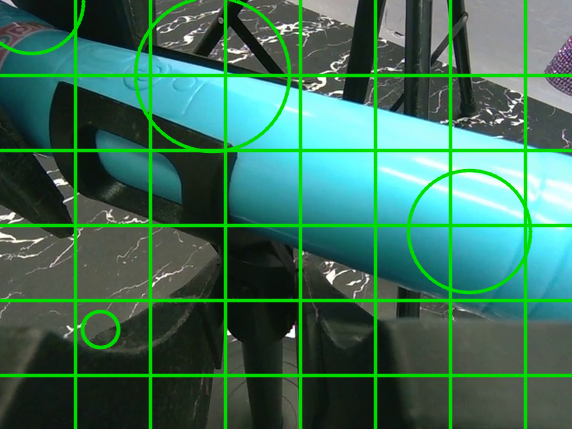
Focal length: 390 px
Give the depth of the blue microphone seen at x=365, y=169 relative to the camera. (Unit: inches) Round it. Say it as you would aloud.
Three inches.
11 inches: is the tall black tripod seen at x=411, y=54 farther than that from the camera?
No.
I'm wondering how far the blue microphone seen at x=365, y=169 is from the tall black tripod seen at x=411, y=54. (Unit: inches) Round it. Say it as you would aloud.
Six inches.
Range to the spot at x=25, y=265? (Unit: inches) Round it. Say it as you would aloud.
Twelve inches.
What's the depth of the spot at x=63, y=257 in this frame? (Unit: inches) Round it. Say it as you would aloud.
Twelve inches.
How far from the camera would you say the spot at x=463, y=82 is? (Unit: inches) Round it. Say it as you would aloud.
Seventeen inches.
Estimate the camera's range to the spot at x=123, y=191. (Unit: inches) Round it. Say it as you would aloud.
Four inches.
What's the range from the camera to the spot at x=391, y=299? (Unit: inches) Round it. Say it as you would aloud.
Eleven inches.
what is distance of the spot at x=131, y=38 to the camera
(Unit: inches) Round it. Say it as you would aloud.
Four inches.
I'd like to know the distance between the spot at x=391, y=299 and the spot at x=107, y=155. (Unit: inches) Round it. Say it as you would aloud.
Ten inches.
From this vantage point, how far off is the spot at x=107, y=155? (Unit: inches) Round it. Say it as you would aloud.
Three inches.
